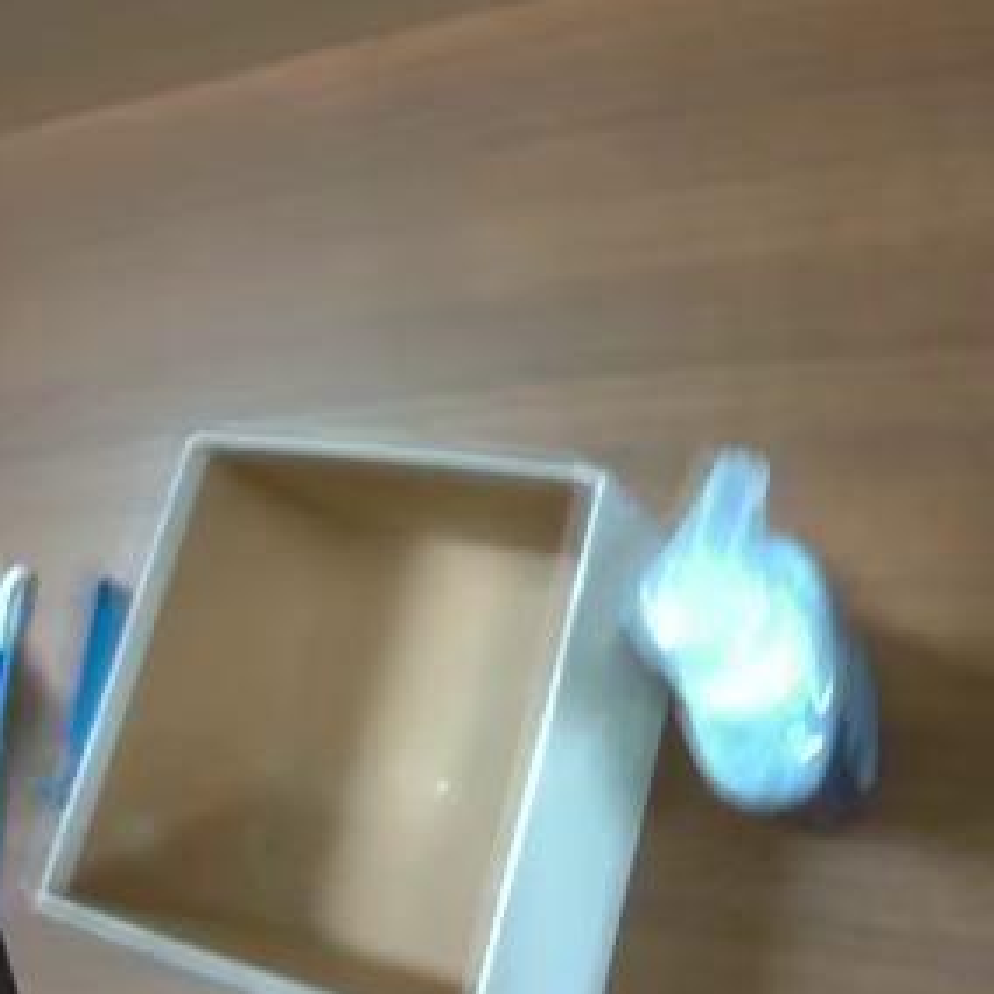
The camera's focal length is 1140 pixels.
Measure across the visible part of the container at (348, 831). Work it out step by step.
Real size: about 20.6 cm
Edge pixels: (121, 650), (644, 793)
Size in the image = sqrt((644 - 121)^2 + (793 - 650)^2) = 542 px
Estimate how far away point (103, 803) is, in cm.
42.0
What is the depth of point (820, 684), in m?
0.316
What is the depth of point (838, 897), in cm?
40.5
